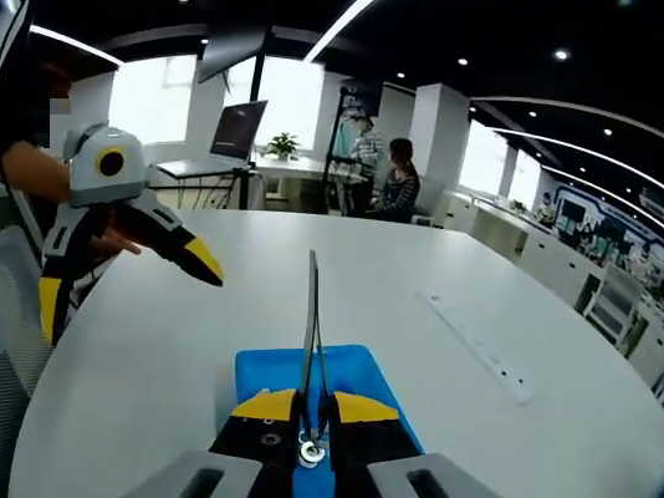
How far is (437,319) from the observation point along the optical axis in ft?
1.292

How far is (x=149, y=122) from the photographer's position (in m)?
3.267

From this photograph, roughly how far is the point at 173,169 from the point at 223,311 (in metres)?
0.635

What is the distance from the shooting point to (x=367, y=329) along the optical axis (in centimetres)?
34.1

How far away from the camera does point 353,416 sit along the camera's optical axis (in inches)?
3.14

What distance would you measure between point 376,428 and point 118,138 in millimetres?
256

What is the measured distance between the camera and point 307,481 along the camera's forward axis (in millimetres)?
139

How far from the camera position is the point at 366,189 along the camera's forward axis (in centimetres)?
246.3

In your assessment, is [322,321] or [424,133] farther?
[424,133]

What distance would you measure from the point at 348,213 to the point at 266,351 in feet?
7.306

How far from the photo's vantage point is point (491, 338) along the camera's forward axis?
1.192 ft

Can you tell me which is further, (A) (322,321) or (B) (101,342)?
(A) (322,321)

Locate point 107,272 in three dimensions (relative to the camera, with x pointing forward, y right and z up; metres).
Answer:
(0.328, -0.382, -0.029)

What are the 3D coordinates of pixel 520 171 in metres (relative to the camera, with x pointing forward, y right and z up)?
(4.951, 4.529, 1.980)

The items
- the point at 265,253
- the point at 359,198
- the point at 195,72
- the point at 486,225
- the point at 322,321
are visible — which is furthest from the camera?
the point at 195,72

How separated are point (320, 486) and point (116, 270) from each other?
0.441 m

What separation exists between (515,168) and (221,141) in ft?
21.489

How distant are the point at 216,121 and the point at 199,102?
487 mm

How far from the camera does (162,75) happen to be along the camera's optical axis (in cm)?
302.0

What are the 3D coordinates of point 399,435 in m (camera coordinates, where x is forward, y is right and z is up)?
(0.066, 0.023, -0.058)

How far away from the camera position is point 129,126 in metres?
3.133

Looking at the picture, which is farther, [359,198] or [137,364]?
[359,198]

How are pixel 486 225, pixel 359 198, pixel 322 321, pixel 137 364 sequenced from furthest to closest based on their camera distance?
pixel 486 225 > pixel 359 198 > pixel 322 321 > pixel 137 364
